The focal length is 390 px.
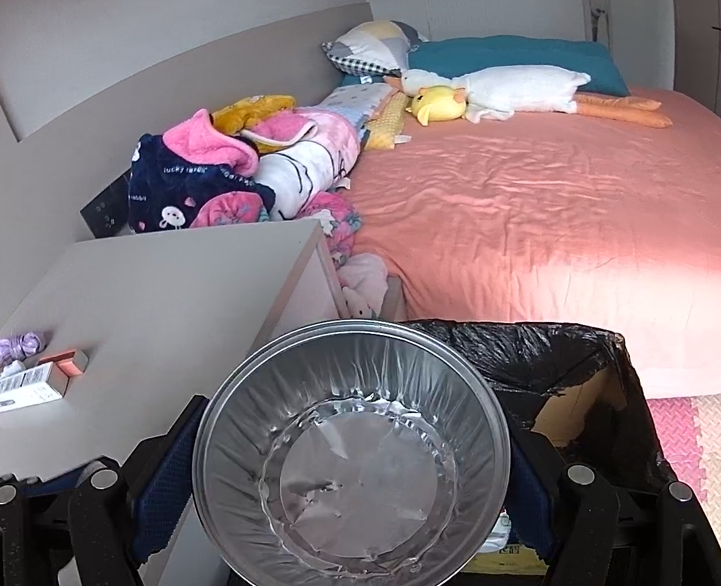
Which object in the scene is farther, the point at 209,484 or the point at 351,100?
the point at 351,100

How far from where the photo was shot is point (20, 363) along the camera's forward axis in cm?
29.7

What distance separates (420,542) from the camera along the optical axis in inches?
3.49

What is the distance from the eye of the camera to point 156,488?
0.229 ft

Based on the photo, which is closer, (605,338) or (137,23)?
(605,338)

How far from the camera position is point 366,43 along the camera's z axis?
1.523m

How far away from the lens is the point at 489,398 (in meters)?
0.094

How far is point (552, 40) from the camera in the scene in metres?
1.425

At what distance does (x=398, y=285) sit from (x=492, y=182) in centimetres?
40.8

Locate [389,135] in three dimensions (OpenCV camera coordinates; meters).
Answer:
(0.099, -0.522, 1.205)

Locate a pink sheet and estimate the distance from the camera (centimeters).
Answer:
[564,214], 78.7 centimeters

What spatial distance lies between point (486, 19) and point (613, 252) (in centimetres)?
231.3

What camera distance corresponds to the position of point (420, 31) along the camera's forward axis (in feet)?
7.335

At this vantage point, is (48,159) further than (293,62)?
No

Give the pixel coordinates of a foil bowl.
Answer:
(352, 469)

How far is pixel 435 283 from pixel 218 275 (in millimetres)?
508

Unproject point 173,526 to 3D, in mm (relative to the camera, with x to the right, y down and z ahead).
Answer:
(-47, 59, 76)

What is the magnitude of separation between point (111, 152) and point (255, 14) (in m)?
0.785

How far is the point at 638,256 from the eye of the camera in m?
0.648
